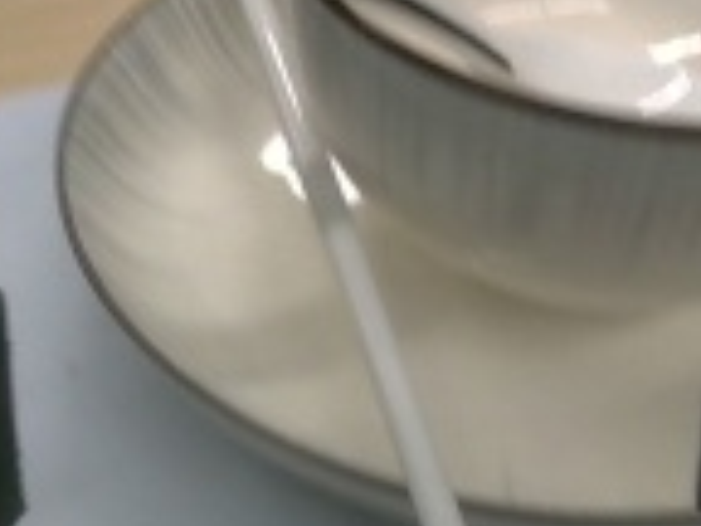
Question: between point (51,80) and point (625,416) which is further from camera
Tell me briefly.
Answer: From the camera's viewpoint, the farther of point (51,80) and point (625,416) is point (51,80).

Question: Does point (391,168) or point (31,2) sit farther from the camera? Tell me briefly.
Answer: Of point (391,168) and point (31,2), the one sitting further away is point (31,2).

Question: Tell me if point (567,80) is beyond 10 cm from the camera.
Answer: Yes

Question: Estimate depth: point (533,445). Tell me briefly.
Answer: Point (533,445) sits 18.5 cm from the camera.

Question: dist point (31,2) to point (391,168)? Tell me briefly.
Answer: A straight line from point (31,2) to point (391,168) would be 22.1 cm long.

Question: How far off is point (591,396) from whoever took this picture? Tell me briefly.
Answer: From the lens, point (591,396) is about 19.2 cm away.

